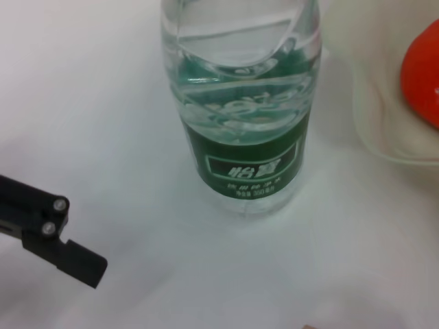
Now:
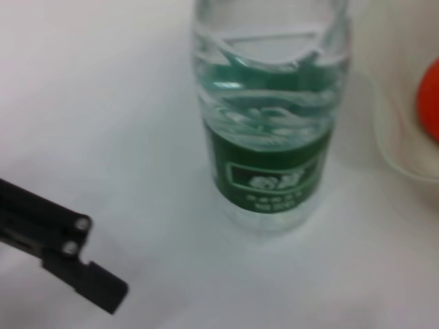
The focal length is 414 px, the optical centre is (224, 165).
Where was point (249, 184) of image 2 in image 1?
[228, 175]
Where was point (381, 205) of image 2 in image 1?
[362, 185]
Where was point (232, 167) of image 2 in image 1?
[211, 160]
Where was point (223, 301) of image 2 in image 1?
[209, 283]
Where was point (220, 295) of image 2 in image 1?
[206, 277]
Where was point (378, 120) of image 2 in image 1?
[361, 98]
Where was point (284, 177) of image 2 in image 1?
[261, 167]
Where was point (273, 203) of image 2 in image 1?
[253, 190]
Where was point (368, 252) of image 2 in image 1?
[349, 232]
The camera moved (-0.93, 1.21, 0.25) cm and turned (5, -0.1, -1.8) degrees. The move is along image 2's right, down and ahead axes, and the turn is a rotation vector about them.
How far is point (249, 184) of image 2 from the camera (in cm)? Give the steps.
Same point in image 1: (228, 175)
Lens distortion: small
With the camera's turn undone = (228, 175) rotated by (-5, 0.1, 1.8) degrees = (228, 211)
Parallax in y = 211 - 184 = 27 px
Pixels from centre = 211 - 165 = 46 px
Depth = (focal length × move down - pixels from centre × move ahead) / parallax = (414 × 1.21 - 46 × 0.25) / 27 = (500.94 - 11.5) / 27 = 489.44 / 27 = 18.1 cm
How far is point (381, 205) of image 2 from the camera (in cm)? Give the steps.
Same point in image 1: (362, 185)
Lens distortion: small
With the camera's turn undone = (362, 185) rotated by (-5, 0.1, 1.8) degrees = (363, 226)
Parallax in y = 226 - 205 = 21 px
Pixels from centre = 226 - 165 = 61 px
Depth = (focal length × move down - pixels from centre × move ahead) / parallax = (414 × 1.21 - 61 × 0.25) / 21 = (500.94 - 15.25) / 21 = 485.69 / 21 = 23.1 cm
